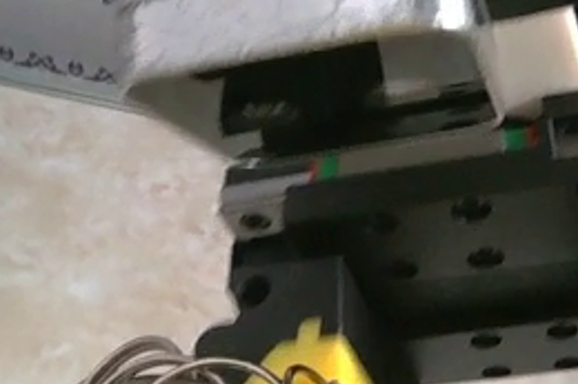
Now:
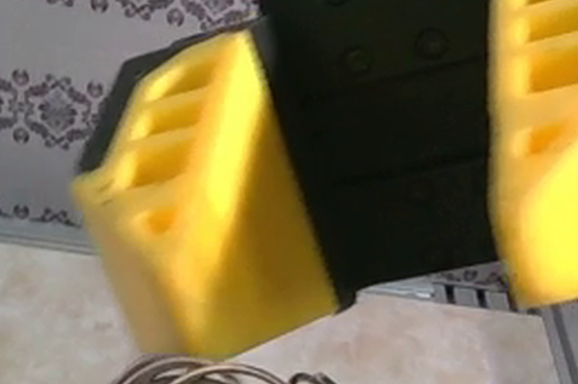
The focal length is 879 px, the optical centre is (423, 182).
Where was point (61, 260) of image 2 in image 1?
[117, 119]
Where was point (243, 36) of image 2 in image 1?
moved
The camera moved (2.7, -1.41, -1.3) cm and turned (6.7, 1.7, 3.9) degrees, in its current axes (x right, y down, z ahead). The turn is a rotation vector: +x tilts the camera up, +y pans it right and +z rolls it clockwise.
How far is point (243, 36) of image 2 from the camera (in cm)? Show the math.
Match in image 1: it moved, so can't triangulate
Estimated depth ≈ 15.5 cm
